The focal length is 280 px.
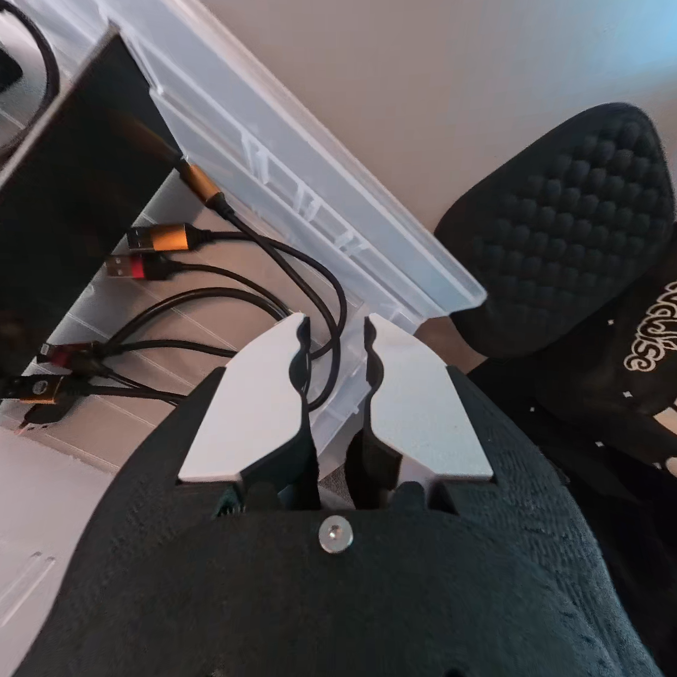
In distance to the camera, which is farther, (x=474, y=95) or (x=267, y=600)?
(x=474, y=95)

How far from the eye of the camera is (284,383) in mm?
86

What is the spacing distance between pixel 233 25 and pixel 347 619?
0.239 meters

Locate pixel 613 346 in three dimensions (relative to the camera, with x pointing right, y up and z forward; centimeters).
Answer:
(28.8, -0.9, 29.8)

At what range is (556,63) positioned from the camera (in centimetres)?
18.7

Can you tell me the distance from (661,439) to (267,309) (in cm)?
35.1

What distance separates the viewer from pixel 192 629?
0.130ft

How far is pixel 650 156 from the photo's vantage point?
194 mm

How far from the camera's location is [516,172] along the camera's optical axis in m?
0.179

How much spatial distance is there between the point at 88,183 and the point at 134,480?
11.5cm

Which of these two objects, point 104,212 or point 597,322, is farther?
point 597,322

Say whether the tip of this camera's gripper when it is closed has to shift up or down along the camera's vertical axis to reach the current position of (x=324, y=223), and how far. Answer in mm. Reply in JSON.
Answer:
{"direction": "up", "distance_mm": 38}

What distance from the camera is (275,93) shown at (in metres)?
0.072

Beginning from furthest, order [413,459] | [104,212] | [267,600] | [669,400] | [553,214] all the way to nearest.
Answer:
[669,400] > [553,214] > [104,212] > [413,459] > [267,600]

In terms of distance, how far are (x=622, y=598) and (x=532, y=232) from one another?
29.6cm

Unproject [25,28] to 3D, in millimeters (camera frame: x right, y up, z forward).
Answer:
(-144, 143, 131)

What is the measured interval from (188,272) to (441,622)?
0.181 m

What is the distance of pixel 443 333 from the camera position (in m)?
0.208

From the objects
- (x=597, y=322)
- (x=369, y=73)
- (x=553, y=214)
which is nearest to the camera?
(x=369, y=73)

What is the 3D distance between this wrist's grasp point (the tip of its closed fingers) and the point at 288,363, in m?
0.054

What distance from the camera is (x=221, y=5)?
147 millimetres

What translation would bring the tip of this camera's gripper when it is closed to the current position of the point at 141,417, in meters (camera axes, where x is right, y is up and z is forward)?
(-0.122, -0.059, 0.034)

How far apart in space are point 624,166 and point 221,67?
0.257m

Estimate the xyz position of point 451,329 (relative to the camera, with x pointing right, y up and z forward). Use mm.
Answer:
(83, 7, 209)

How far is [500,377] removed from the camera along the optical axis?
0.744ft

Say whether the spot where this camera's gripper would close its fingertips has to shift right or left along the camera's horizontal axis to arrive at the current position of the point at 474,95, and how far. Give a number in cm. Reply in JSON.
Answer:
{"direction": "right", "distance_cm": 8.7}

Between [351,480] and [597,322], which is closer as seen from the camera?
[351,480]
